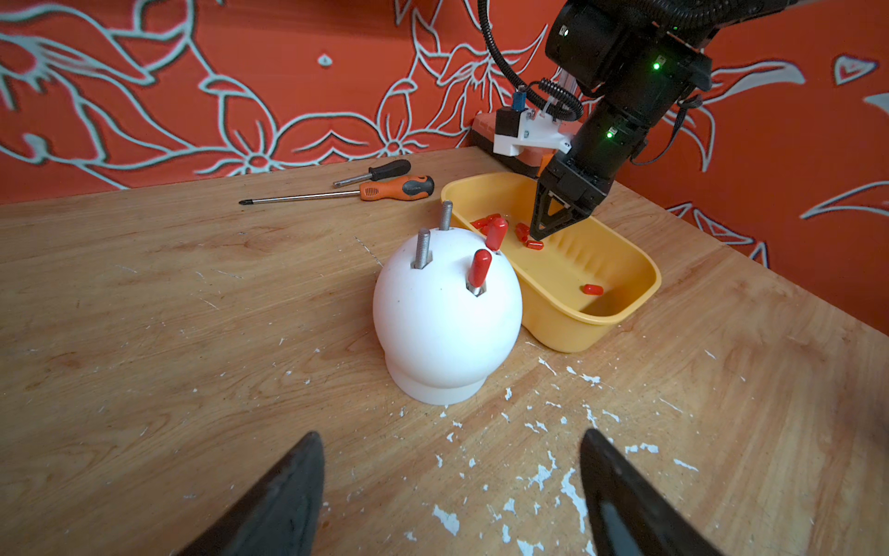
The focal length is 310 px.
Q: does the yellow tray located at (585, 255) fall within 20cm of gripper tips
A: No.
